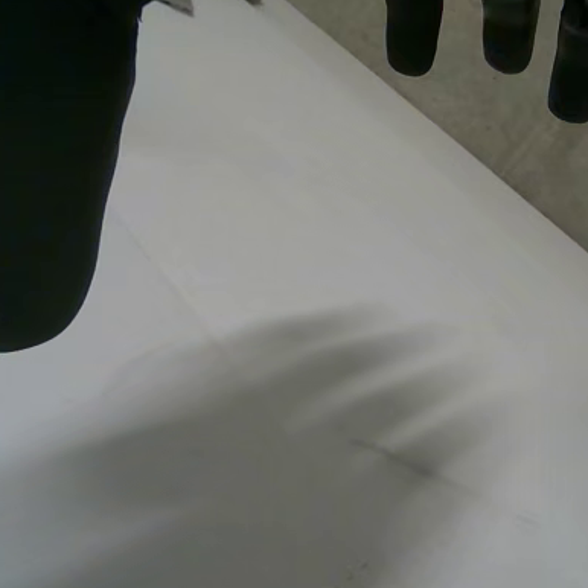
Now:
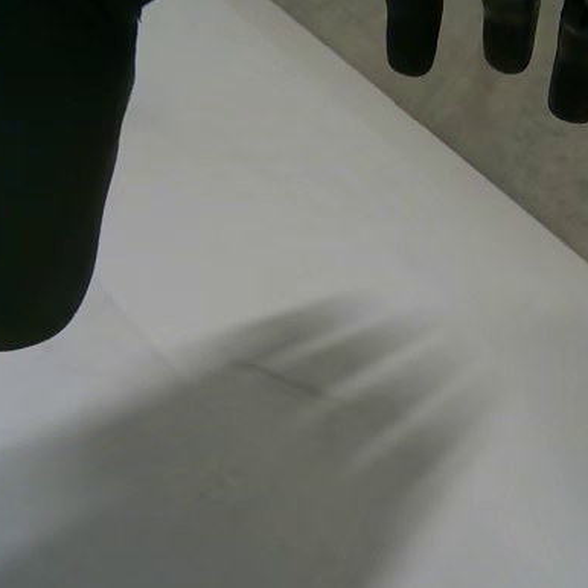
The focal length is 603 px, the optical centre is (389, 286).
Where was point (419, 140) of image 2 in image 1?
[501, 196]
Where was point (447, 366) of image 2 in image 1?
[550, 443]
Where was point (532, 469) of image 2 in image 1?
out of view
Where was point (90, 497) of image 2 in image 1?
out of view
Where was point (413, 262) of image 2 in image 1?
[508, 329]
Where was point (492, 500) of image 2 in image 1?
out of view
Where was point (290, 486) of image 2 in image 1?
[415, 578]
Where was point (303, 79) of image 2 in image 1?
[391, 137]
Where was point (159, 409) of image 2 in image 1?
[290, 492]
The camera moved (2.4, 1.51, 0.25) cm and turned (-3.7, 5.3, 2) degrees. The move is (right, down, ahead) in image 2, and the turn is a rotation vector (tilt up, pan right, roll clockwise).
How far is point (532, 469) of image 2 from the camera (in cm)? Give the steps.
In image 1: out of view, so can't triangulate
Depth: about 26.4 cm
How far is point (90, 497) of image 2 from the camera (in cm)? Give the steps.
In image 1: out of view, so can't triangulate
Depth: about 14.5 cm
